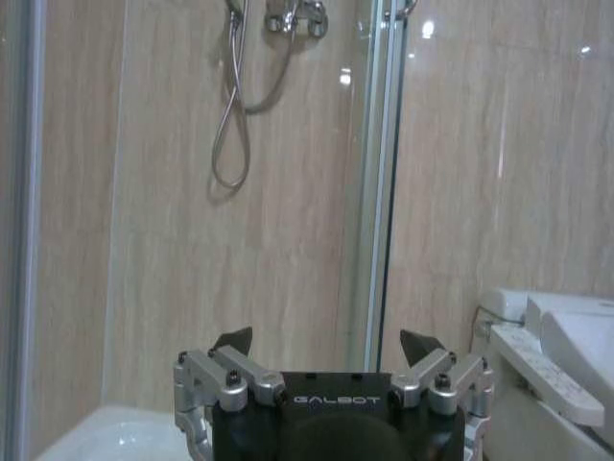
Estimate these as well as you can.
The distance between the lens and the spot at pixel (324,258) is 1024 millimeters.
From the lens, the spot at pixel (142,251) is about 1009 millimeters away.
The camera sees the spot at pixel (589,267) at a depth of 1043 millimeters.
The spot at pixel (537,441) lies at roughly 702 millimeters from the camera.
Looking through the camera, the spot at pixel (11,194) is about 249 millimeters away.
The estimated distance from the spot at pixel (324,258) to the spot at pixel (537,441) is 641 millimeters.
